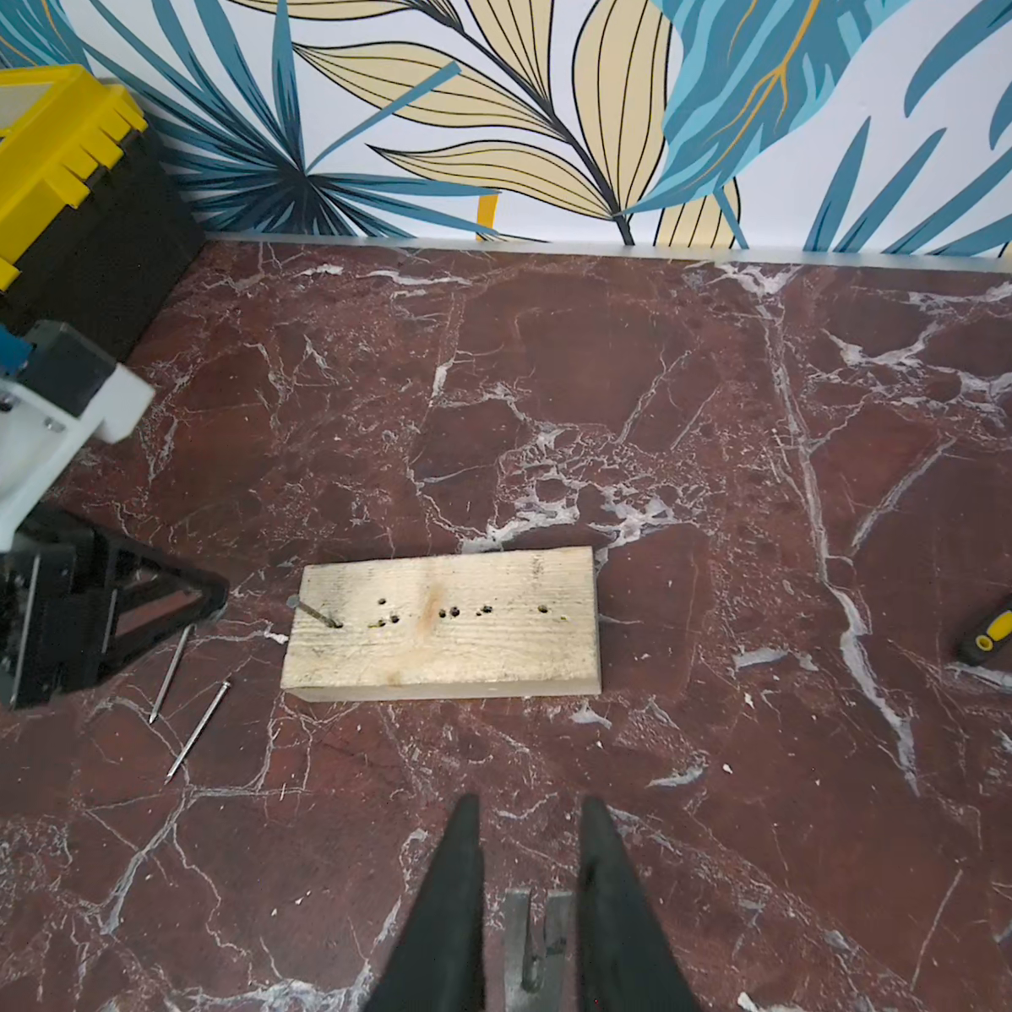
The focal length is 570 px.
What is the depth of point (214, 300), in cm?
62.5
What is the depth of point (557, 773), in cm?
34.9
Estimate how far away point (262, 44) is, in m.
0.519
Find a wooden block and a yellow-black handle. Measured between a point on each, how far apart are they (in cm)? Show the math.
Wooden block: at (481, 624), depth: about 35.9 cm
Yellow-black handle: at (982, 642), depth: about 33.3 cm
Offset across the image: about 29.6 cm
Depth offset = 35.9 - 33.3 = 2.6 cm
Total distance = sqrt(offset across the image^2 + depth offset^2) = sqrt(29.6^2 + 2.6^2) = 29.7 cm
